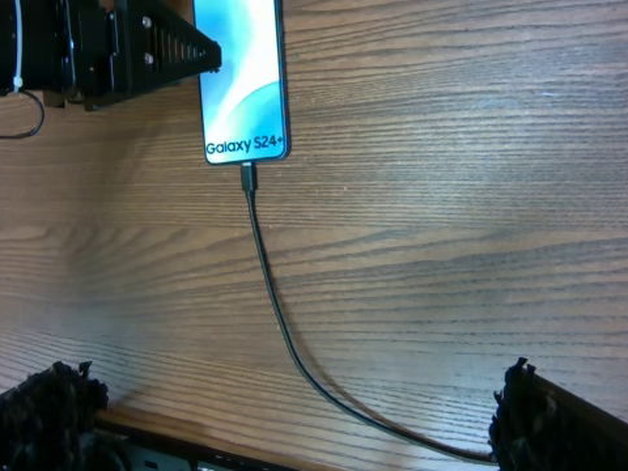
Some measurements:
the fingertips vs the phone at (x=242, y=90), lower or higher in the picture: Lower
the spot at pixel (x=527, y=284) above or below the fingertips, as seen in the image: Above
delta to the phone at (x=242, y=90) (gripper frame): Left: 45 mm, then up: 35 mm, then forward: 272 mm
